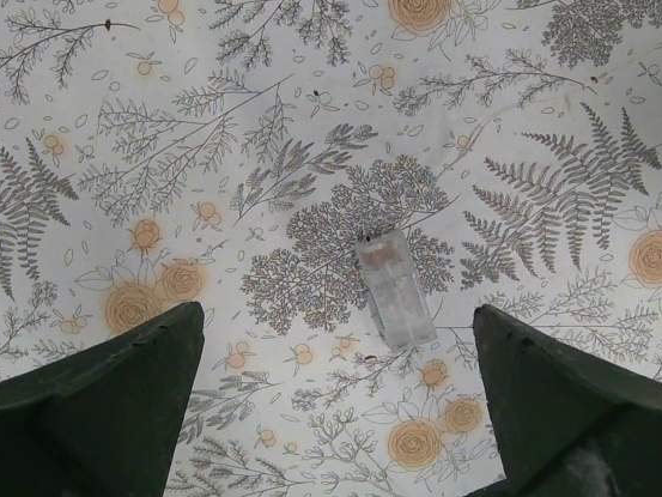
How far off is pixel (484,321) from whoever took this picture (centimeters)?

Looks like 13.8 cm.

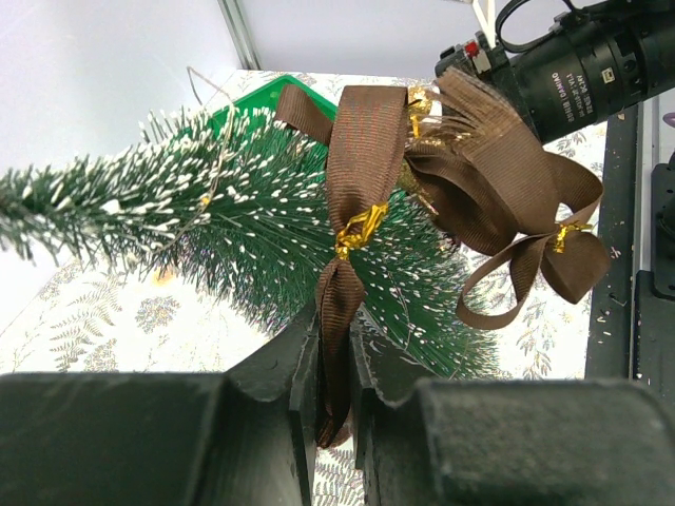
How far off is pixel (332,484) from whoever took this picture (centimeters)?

Looks like 37.8 cm.

